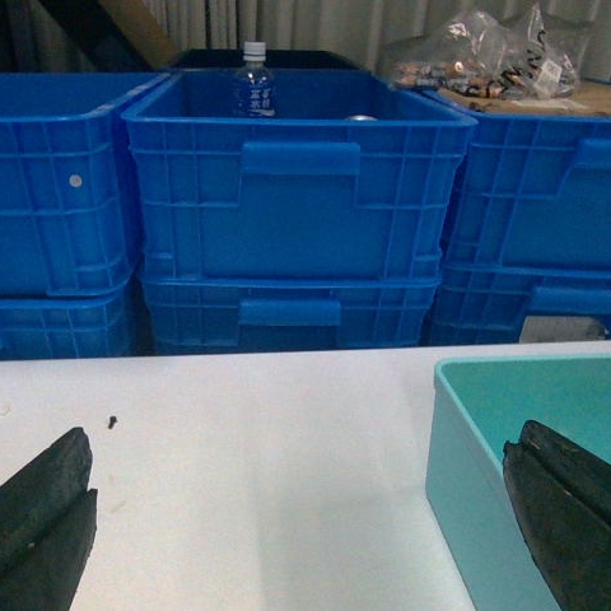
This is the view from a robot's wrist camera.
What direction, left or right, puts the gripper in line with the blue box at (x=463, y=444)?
right
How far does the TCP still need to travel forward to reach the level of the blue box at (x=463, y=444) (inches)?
5.2 in
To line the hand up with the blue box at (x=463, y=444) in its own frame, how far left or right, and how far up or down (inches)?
right: 4.1 in and down: 5.2 in
